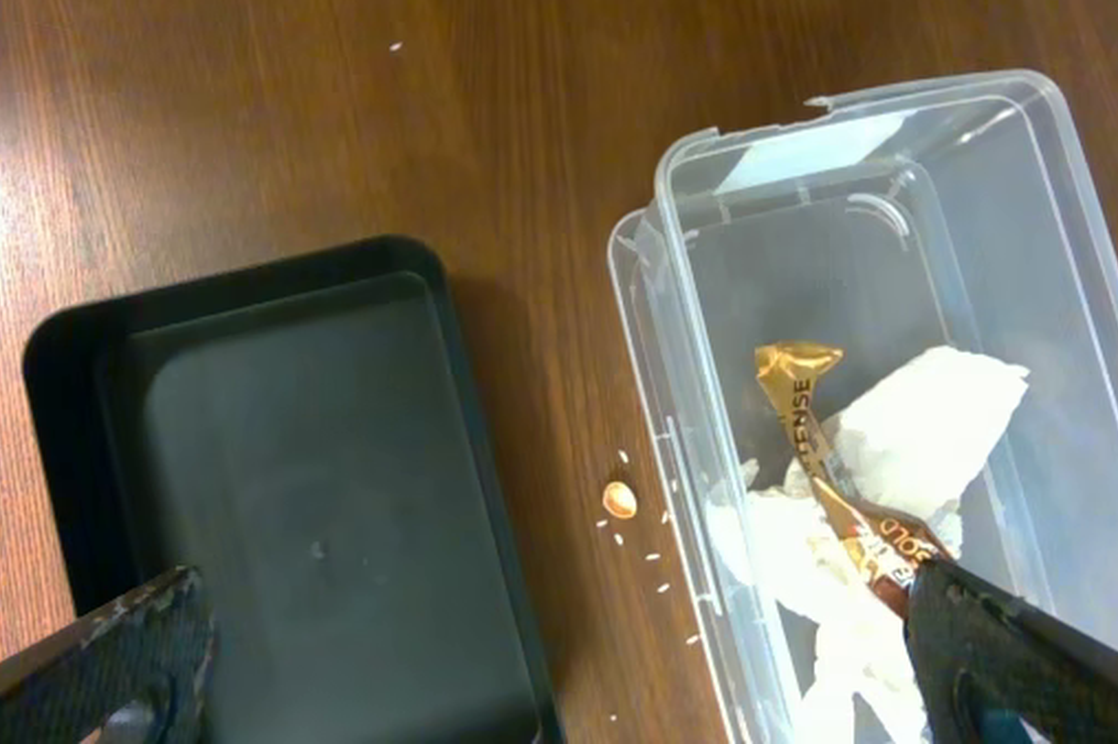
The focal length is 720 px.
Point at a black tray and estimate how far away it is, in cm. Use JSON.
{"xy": [254, 399], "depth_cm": 35.3}
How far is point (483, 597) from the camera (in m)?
0.36
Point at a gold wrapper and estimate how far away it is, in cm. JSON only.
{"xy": [890, 542], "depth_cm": 33.5}
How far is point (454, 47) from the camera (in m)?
0.39
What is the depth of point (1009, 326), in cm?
37.0
